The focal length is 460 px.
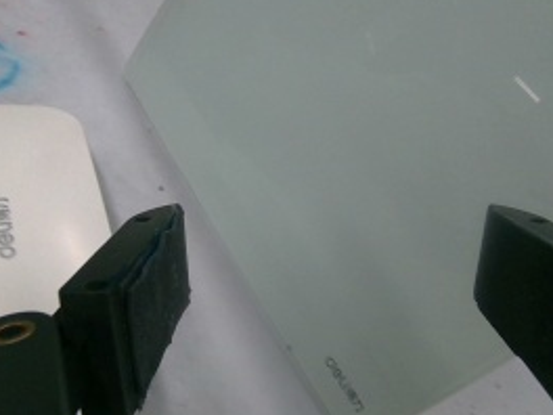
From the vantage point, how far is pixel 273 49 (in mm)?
186

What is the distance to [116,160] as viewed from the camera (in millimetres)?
212

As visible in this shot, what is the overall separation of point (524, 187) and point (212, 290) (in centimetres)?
12.1

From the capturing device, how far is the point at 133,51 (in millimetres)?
265

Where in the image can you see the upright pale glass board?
(440,147)

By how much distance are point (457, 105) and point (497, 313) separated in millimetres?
77

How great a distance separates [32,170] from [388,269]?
131mm

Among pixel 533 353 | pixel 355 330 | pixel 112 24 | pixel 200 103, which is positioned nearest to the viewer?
pixel 533 353

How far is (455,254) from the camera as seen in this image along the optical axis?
0.143 meters

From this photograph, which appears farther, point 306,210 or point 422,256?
point 306,210

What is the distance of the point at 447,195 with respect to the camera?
14.5cm

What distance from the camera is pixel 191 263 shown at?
19.2cm

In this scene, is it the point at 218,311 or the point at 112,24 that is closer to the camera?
the point at 218,311

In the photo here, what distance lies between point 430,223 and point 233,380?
91mm

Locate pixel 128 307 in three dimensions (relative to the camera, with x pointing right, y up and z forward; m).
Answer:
(-0.022, -0.015, 0.070)

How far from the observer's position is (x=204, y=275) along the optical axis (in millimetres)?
191

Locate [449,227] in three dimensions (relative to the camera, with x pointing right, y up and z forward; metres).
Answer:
(0.056, -0.006, 0.144)

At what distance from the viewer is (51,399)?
5.4 centimetres
